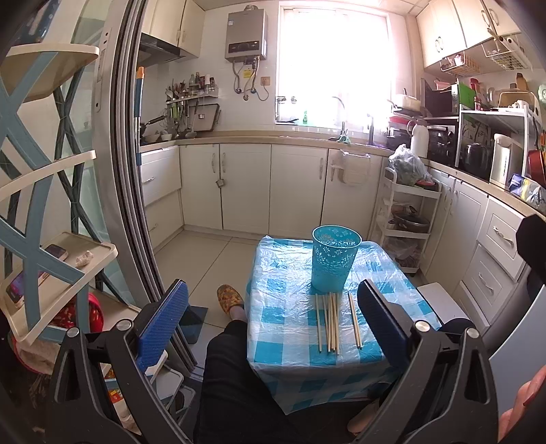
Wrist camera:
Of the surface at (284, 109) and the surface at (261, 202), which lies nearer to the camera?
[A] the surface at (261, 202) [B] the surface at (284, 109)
[A]

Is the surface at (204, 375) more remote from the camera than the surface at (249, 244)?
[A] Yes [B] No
[B]

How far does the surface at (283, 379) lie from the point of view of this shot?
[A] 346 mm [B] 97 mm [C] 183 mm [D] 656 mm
[A]

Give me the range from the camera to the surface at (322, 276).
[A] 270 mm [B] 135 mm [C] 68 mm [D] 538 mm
[D]

